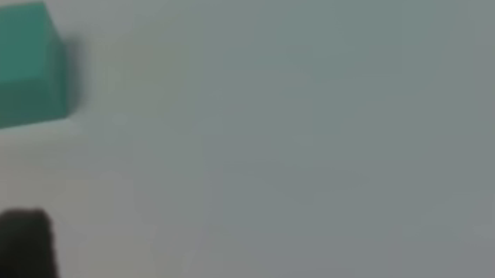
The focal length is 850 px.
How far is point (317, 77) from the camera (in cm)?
42.1
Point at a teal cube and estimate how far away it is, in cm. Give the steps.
Position in the image: (3, 66)
Edges: (3, 5), (18, 125)
Span in the image = √((18 − 3)² + (125 − 5)²) = 121 px
Real span ≈ 5.6 cm
Depth = focal length × real span ÷ span in the image = 850 × 5.6 ÷ 121 = 39.3 cm
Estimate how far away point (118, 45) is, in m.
0.431
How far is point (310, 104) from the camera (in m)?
0.412
